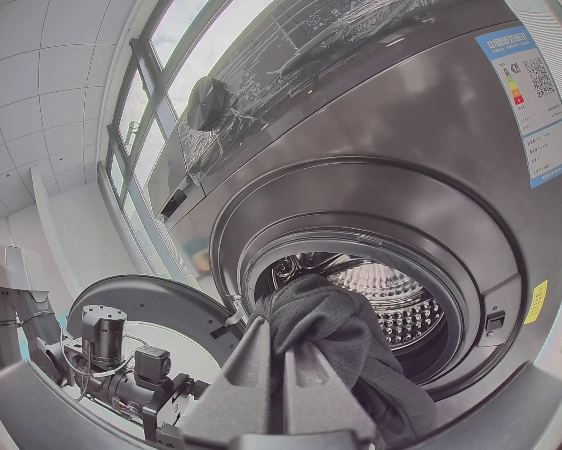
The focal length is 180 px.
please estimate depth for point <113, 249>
~293.9 cm.
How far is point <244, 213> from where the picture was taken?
~22.3 cm.
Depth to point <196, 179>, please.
~23.0 cm.
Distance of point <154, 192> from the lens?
~31.9 cm.
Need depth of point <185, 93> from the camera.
~116.4 cm.
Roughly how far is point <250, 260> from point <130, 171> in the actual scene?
~299.5 cm.
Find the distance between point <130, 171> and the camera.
~213.8 cm.
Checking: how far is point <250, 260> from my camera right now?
~25.8 cm.
